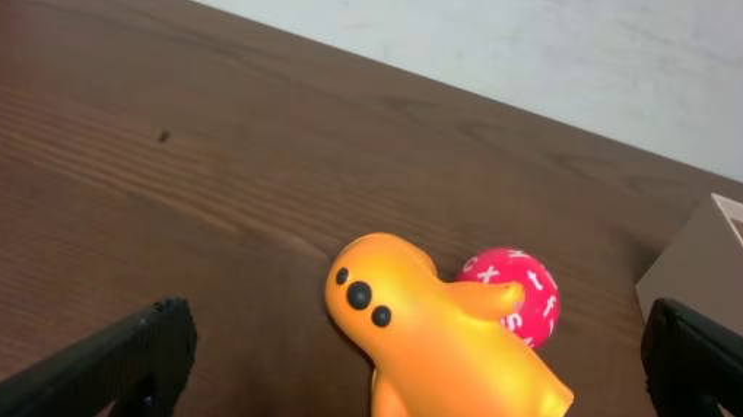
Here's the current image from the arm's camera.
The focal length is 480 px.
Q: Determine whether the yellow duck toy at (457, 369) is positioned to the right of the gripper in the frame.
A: yes
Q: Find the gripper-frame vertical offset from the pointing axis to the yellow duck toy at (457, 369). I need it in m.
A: 0.111 m down
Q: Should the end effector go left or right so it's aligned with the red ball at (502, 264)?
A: right
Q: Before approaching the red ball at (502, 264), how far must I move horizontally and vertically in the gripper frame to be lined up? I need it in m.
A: 0.054 m right and 0.106 m down
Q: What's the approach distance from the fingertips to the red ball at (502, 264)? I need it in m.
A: 0.151 m
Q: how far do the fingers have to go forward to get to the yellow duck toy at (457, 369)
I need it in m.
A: 0.081 m
